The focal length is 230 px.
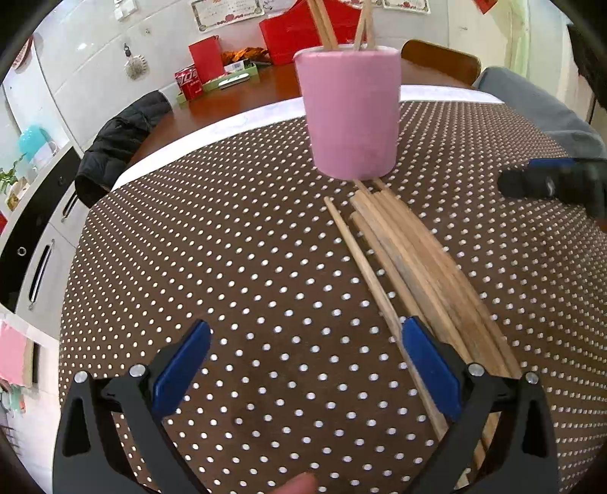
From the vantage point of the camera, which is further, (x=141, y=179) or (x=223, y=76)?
(x=223, y=76)

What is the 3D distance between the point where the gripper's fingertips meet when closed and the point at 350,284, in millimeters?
32

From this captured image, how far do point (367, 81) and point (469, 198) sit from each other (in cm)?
12.4

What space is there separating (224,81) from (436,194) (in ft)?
2.40

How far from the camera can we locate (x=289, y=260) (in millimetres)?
151

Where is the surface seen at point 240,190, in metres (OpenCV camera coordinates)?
(-0.060, -0.059, 0.202)

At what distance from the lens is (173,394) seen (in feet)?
0.21

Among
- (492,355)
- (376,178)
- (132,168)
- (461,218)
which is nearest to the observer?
(492,355)

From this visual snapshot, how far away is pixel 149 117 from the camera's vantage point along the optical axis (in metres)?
0.52

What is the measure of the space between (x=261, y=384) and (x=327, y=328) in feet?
0.16

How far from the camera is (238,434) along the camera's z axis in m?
0.09

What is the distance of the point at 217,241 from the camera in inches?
6.79

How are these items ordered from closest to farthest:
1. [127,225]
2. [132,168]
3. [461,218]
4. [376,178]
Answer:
1. [461,218]
2. [376,178]
3. [127,225]
4. [132,168]

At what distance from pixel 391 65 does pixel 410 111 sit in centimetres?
19.9

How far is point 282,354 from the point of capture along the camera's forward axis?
0.387ft

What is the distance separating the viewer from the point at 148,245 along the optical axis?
0.18m

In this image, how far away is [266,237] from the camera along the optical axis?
0.17 metres

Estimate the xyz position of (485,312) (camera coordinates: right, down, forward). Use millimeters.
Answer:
(106, 34, 106)

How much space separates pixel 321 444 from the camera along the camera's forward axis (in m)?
0.09

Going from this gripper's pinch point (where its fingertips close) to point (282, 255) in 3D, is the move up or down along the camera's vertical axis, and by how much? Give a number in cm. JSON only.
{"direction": "up", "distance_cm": 3.5}

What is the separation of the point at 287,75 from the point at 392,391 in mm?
684

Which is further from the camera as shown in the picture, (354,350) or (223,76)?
(223,76)

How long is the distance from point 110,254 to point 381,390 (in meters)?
0.27

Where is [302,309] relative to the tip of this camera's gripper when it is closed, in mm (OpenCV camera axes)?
(-2, -4, 0)

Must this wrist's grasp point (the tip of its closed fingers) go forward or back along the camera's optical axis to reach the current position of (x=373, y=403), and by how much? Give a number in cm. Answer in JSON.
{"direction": "back", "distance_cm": 3.5}

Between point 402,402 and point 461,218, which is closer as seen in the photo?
point 402,402

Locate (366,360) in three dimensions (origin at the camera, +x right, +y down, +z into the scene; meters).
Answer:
(0.031, 0.054, 0.109)
